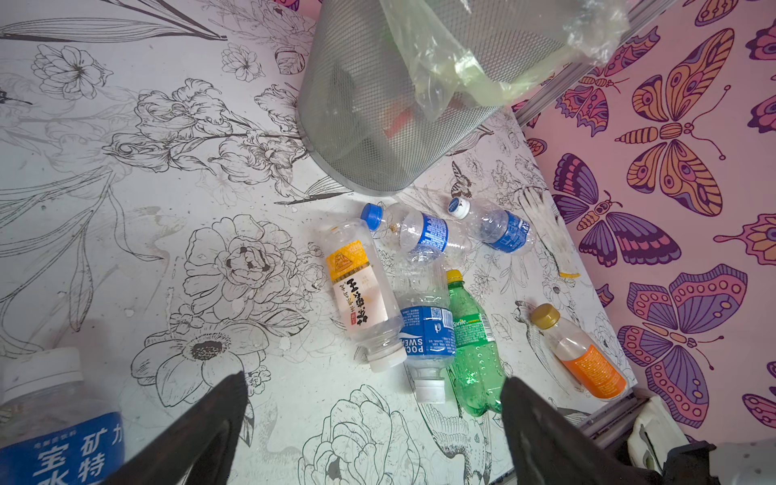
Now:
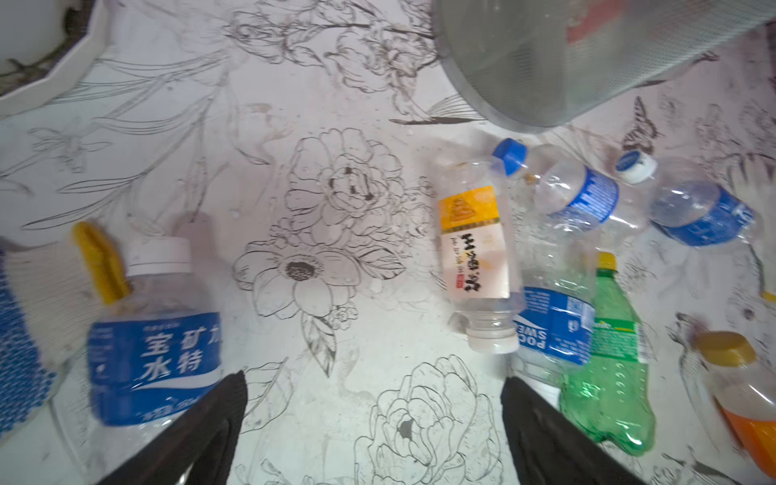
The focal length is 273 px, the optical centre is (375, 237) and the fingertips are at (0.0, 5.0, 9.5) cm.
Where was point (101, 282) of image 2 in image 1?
out of view
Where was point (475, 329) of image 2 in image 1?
[372, 354]
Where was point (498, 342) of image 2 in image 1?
[390, 358]
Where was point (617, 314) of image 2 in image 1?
[469, 311]
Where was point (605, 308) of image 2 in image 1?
[462, 310]
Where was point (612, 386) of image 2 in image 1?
[478, 366]
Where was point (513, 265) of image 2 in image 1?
[387, 294]
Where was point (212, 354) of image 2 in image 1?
[116, 455]
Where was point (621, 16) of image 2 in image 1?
[413, 120]
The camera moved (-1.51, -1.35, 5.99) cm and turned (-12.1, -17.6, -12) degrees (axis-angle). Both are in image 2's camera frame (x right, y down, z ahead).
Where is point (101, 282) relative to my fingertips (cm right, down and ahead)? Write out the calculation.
Match in image 1: out of view, so can't triangulate
Depth by eye: about 17.6 cm
Right of the camera: about -17.7 cm
Down from the camera: about 2.7 cm
Offset = (right, down, depth) - fingertips = (-17.7, 2.7, 17.6) - (0.0, 5.0, 9.5) = (-17.7, -2.3, 8.1) cm
Between the fingers? no
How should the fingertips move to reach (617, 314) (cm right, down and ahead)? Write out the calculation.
Match in image 1: (469, 311)
Lens distortion: small
With the camera's turn undone = (469, 311) rotated by (12.1, 17.6, 12) degrees = (555, 288)
Disparity in x = 555 - 617 = -62 px
Pixels from centre = 555 - 375 = 180 px
Depth = (focal length * move right - pixels from centre * move ahead) / disparity = (273 * (-1.51) - 180 * 5.99) / (-62) = (-412.23 - 1078.2) / (-62) = -1490.43 / (-62) = 24.0 cm
Right of the camera: about 21.5 cm
Down from the camera: about 6.4 cm
Offset = (right, down, depth) - fingertips = (21.5, 6.4, 24.0) - (0.0, 5.0, 9.5) = (21.5, 1.4, 14.5) cm
Between the fingers? no
